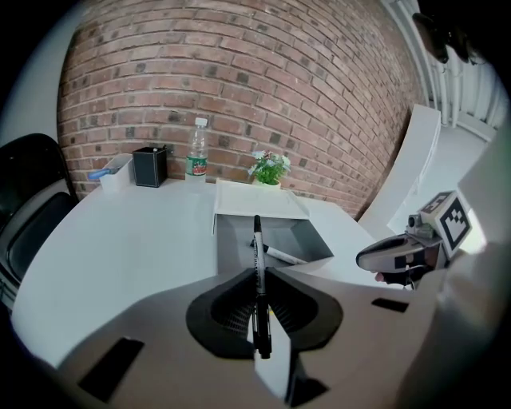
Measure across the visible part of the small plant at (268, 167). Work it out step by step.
Actual span: about 11.0 cm
Edges: (255, 164), (286, 172)
Span in the image = sqrt((286 - 255)^2 + (172 - 164)^2) = 32 px
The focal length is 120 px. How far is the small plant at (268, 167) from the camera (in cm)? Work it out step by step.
Depth = focal length * actual span / span in the image = 120 * 11.0 / 32 = 41.2 cm
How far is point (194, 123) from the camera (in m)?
0.34
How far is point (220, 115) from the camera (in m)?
0.35
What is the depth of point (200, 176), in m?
0.35
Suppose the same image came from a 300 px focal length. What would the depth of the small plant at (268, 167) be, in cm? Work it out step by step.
Depth = focal length * actual span / span in the image = 300 * 11.0 / 32 = 103.1 cm
